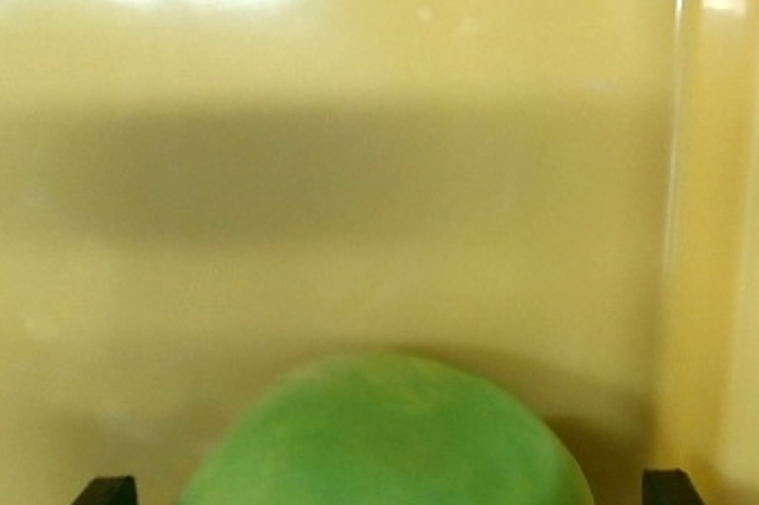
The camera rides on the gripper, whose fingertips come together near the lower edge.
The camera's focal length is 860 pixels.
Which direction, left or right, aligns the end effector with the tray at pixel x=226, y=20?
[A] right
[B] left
B
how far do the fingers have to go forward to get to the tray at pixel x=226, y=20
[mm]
21 mm
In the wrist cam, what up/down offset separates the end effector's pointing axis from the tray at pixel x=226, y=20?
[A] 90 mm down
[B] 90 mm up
B
